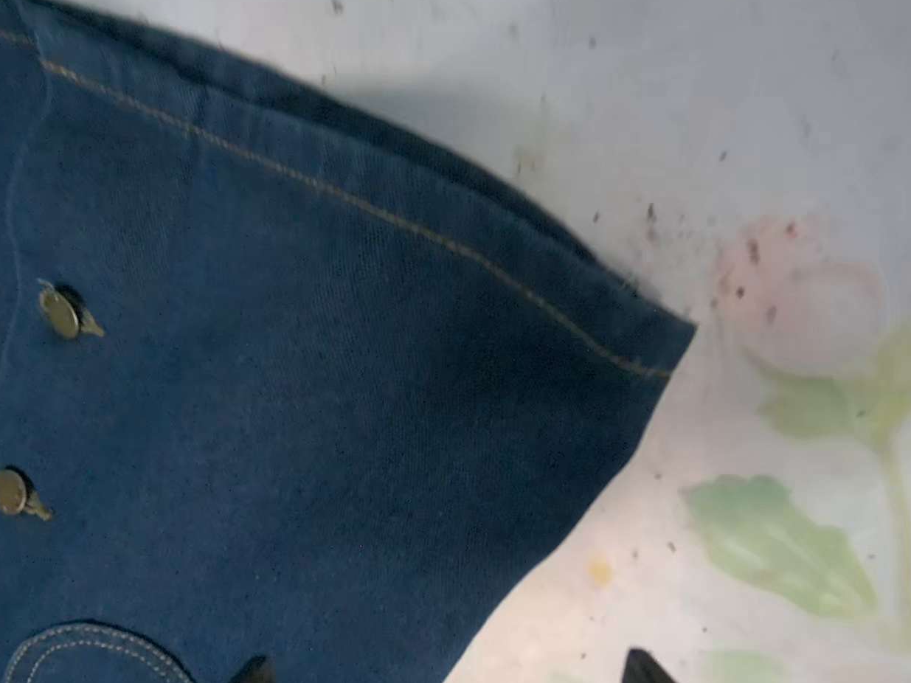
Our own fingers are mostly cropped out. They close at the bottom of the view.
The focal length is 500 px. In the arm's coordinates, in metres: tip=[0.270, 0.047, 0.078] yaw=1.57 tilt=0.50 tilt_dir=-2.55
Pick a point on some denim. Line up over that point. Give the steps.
Denim: pixel (352, 408)
Spot straight below the gripper: (494, 545)
Gap right in the image ≈ -0.045 m
Gap up in the image ≈ 0.040 m
Image right, in the arm's axes = (cos(yaw), sin(yaw)) = (cos(1.57), sin(1.57)) = (0.001, 1.000)
Image up, in the arm's axes = (-sin(yaw), cos(yaw)) = (-1.000, 0.001)
Move = gap right × image right + gap up × image up = -0.045 × (0.001, 1.000) + 0.040 × (-1.000, 0.001) = (-0.040, -0.045) m
New position = tip + move = (0.270, 0.047) + (-0.040, -0.045) = (0.230, 0.002) m
Length of the move = √((-0.040)² + (-0.045)²) = 0.060 m
Lined up before the move (within 0.02 m)? 0.060 ≥ 0.02, so no
